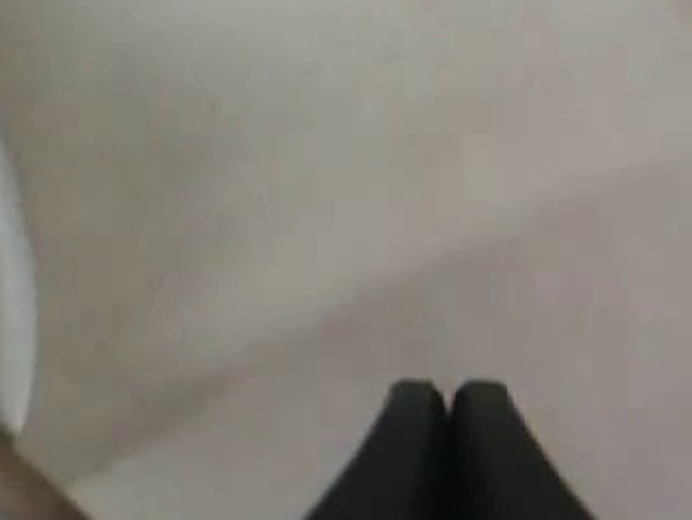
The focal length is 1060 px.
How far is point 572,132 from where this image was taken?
16.3 cm

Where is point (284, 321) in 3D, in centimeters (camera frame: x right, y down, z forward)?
(-1.0, 1.0, 17.6)

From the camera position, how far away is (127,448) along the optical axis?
0.185 meters

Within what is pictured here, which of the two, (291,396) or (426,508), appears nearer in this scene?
(426,508)

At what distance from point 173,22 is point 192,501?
0.082 metres

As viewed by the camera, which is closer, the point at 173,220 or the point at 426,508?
the point at 426,508

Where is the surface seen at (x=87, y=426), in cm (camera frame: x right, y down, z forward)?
(-4.3, 2.8, 18.4)

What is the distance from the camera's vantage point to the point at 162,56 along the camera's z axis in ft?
0.536

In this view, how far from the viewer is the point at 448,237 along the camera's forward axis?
0.558 feet

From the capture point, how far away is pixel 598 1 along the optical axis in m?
0.157

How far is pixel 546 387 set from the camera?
7.01 inches

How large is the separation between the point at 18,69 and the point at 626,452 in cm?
11.7

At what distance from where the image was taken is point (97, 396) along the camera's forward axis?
0.182 m

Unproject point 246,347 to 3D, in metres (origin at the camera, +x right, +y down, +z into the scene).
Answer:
(-0.016, 0.014, 0.178)

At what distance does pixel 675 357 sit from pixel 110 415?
0.095m

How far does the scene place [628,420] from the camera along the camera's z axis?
0.179 m

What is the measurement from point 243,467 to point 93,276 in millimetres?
42

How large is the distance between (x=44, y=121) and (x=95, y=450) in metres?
0.057

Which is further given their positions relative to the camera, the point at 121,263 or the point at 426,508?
the point at 121,263

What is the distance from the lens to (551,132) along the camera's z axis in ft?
0.536
